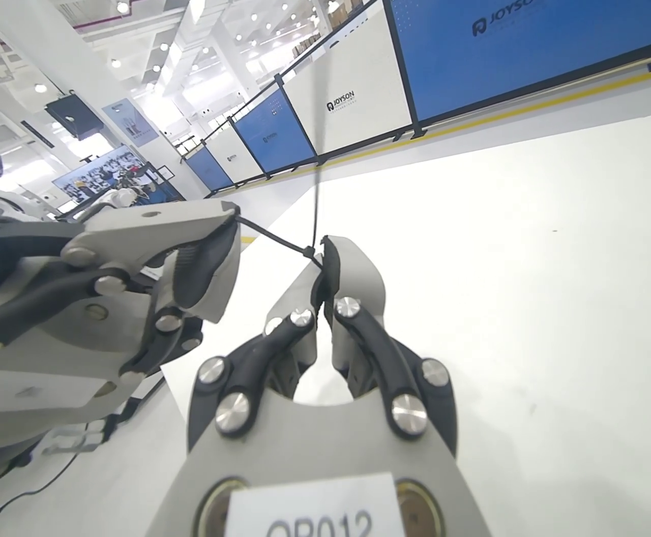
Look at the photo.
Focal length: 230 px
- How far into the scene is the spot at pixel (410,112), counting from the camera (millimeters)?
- It's 1768 millimeters away.
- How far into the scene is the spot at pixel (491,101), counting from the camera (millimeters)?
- It's 1522 millimeters away.
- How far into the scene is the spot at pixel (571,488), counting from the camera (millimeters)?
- It's 125 millimeters away.
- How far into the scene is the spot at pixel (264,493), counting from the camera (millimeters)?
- It's 46 millimeters away.
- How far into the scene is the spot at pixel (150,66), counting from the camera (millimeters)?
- It's 3729 millimeters away.
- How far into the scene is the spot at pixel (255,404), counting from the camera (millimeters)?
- It's 59 millimeters away.
